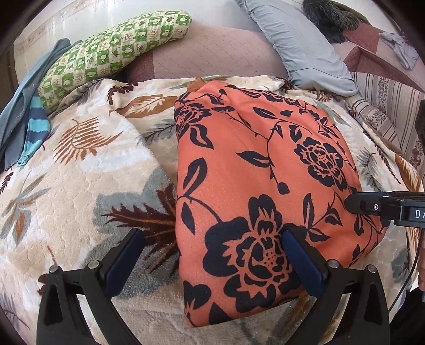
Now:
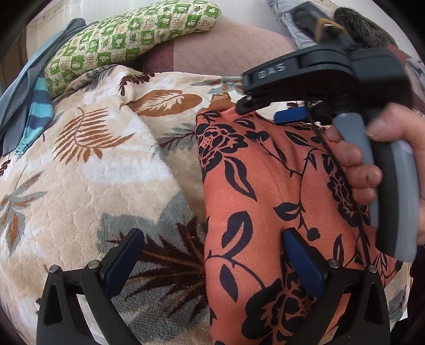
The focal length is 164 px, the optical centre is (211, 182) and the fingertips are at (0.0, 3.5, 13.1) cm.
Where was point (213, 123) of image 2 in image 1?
[186, 104]
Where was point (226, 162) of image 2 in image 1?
[192, 128]
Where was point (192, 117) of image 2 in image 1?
[171, 113]
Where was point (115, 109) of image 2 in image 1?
[105, 116]
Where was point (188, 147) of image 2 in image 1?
[168, 136]
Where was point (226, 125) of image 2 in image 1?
[197, 104]
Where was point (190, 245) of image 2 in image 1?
[168, 206]
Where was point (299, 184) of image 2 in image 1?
[265, 145]
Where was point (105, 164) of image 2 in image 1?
[99, 158]
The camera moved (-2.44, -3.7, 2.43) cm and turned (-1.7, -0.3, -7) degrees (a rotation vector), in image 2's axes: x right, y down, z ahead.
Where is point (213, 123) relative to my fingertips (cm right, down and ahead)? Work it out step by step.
Same point in image 1: (186, 104)
Lens distortion: too large to triangulate
Depth: about 15.6 cm
Right of the camera: about 0.1 cm
Down from the camera: about -6.0 cm
Offset = (right, down, depth) - fingertips = (0.1, -6.0, 15.6) - (0.0, 3.5, 13.1) = (0.1, -9.5, 2.5) cm
Between the fingers? no
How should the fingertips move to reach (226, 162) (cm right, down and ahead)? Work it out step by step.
Same point in image 1: (192, 128)
Lens distortion: small
Corrected for the turn = (192, 128) rotated by (1.7, 0.3, 7) degrees = (200, 121)
Disparity in y = 121 - 162 = -41 px
Pixels from centre = 121 - 182 = -61 px
Depth = (focal length * move down - pixels from centre * move ahead) / disparity = (164 * (-3.7) - (-61) * 2.43) / (-41) = (-606.8 - (-148.23)) / (-41) = -458.57 / (-41) = 11.2 cm
Right of the camera = (x - centre x) * depth / focal length = (226 - 211) * 11.2 / 164 = 1.0 cm
Down from the camera = (y - centre y) * depth / focal length = (162 - 182) * 11.2 / 164 = -1.4 cm
Offset = (right, down, depth) - fingertips = (1.0, -1.4, 11.2) - (0.0, 3.5, 13.1) = (1.0, -4.9, -1.9) cm
Between the fingers? no
